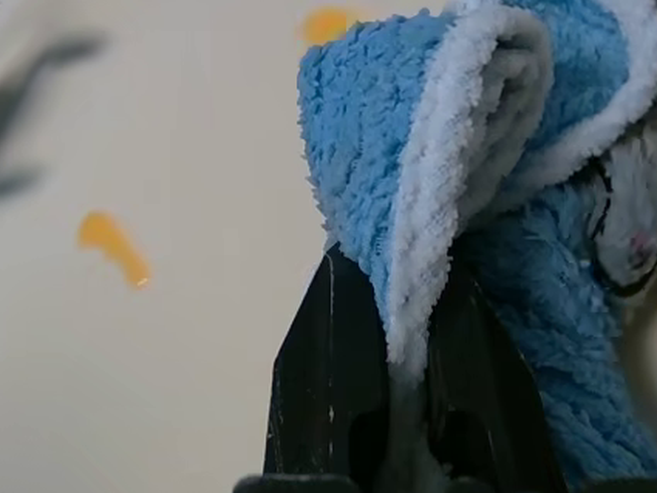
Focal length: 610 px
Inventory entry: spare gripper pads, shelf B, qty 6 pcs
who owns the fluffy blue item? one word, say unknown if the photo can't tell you Unknown
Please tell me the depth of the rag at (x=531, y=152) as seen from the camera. The rag at (x=531, y=152) is at a depth of 105 millimetres.
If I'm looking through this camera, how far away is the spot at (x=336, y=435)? The estimated depth of the spot at (x=336, y=435) from the camera is 76 millimetres.
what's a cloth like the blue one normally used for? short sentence It's normally used for wiping or drying things.
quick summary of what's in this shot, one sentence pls A black gripper is pinching a fluffy blue cloth with white edging over a pale surface marked with orange smears.
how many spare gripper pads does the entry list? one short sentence The entry lists 6 pcs.
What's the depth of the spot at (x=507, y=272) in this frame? The spot at (x=507, y=272) is at a depth of 105 millimetres.
